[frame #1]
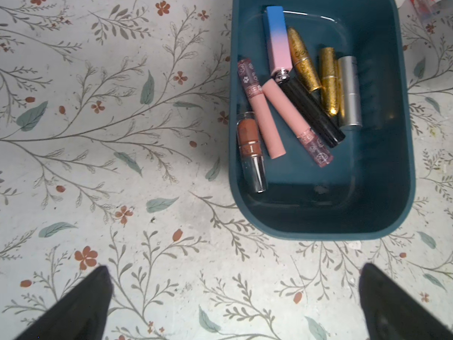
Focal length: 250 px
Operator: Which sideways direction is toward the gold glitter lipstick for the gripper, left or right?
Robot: right
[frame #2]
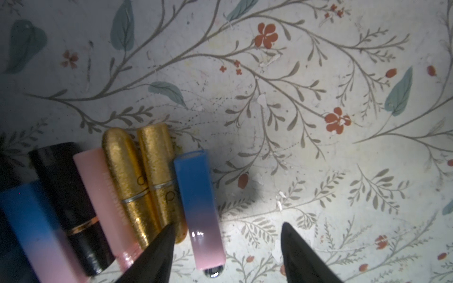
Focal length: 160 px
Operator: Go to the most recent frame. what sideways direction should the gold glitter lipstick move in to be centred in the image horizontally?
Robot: right
